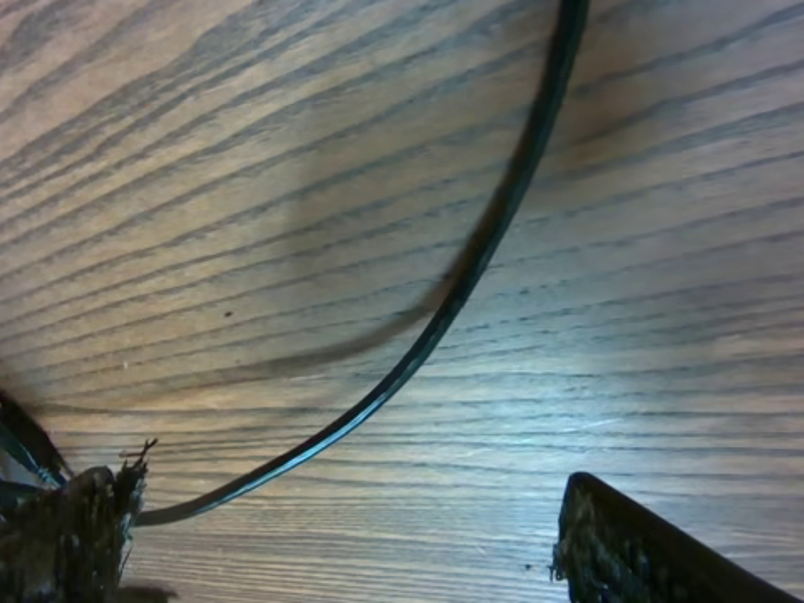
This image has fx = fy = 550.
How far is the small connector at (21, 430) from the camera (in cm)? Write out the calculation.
Physical size ≈ 1.6 cm
Opposite edges: (3, 449), (33, 419)
Apparent size = √((33 - 3)² + (449 - 419)²) = 42 px
Distance from the camera = focal length · physical size / apparent size = 550 · 1.6 / 42 = 21.0 cm
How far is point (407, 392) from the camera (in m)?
0.164
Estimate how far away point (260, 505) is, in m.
0.209
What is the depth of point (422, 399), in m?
0.164
